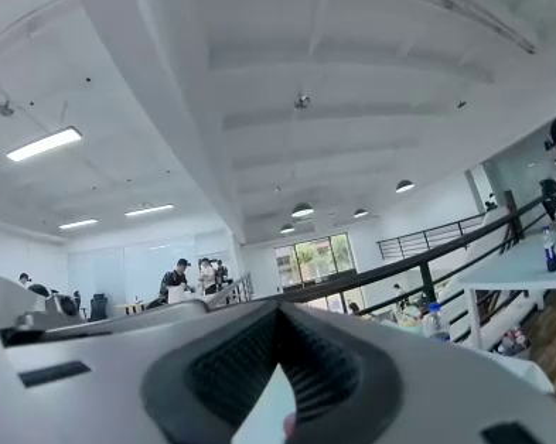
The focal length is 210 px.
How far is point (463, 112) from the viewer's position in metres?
3.841

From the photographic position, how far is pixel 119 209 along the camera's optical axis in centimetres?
531.2

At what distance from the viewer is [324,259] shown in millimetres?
7465

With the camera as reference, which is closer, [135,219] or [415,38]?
[415,38]

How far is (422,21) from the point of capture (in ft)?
5.920

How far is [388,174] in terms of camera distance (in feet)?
23.399

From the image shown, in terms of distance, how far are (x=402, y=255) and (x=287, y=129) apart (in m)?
6.333

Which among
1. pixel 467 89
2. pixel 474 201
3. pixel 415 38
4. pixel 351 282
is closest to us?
pixel 351 282

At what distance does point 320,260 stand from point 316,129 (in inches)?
187.55

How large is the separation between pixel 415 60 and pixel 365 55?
99.3 cm

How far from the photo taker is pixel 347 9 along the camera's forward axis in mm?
1704

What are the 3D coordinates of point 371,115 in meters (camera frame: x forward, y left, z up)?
(3.764, -1.885, 2.137)

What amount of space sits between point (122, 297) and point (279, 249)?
4.978 m

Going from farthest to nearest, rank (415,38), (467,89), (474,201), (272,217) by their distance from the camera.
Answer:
(272,217)
(474,201)
(467,89)
(415,38)

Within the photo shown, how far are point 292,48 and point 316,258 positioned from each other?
20.980 feet

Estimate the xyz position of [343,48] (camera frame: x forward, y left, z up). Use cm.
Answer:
(229.6, -88.0, 234.8)

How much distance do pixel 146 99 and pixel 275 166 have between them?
4.289 m

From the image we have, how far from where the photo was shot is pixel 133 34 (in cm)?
59.5

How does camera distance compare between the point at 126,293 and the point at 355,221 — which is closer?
the point at 126,293

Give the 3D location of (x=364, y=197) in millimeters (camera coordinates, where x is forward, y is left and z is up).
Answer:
(8179, -3479, 967)

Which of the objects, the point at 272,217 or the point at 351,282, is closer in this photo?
the point at 351,282

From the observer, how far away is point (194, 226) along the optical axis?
5655 mm

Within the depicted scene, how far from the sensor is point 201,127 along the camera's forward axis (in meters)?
1.730
